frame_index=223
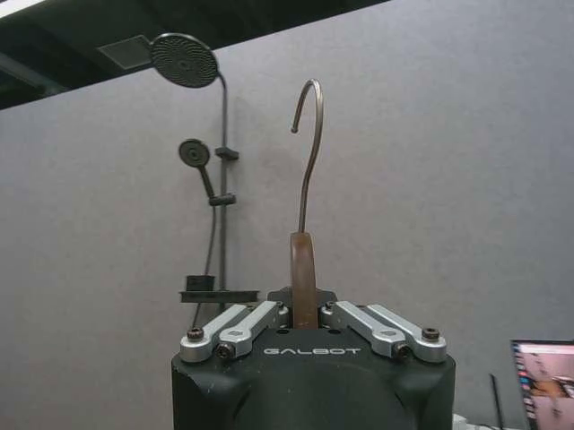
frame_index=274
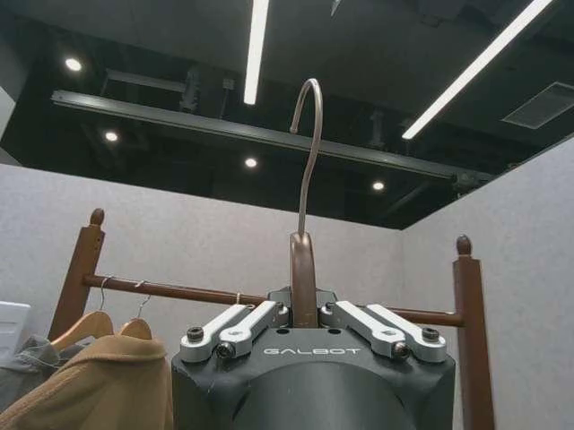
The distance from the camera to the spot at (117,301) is 194 cm.
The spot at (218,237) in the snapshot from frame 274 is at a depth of 221 cm.
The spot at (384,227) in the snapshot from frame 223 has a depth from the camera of 116 cm.
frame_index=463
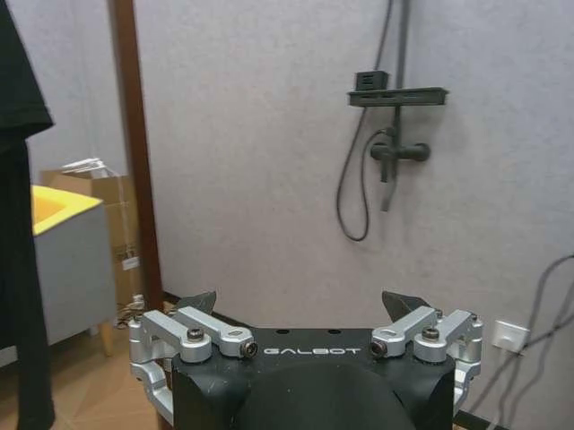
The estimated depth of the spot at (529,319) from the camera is 103 cm.
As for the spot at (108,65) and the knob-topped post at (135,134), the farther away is the spot at (108,65).
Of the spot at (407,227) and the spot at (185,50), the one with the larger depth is the spot at (185,50).
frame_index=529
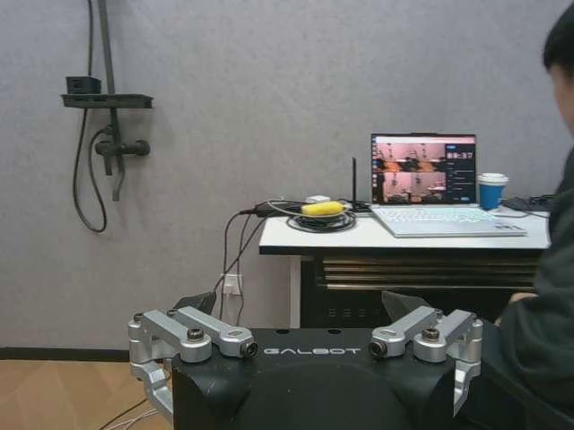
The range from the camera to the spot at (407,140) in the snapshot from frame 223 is 118 cm.
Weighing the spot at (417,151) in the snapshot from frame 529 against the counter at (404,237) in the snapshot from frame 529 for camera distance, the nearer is the counter at (404,237) in the snapshot from frame 529.
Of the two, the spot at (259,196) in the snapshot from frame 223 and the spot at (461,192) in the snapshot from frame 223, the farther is the spot at (259,196) in the snapshot from frame 223.
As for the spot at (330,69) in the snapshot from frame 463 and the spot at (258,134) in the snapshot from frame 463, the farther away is the spot at (258,134) in the snapshot from frame 463.
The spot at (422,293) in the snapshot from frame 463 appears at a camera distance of 119 cm.
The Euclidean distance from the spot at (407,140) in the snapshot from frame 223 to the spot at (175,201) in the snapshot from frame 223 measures 95 cm.
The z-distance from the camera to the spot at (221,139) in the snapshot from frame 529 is 128 cm.
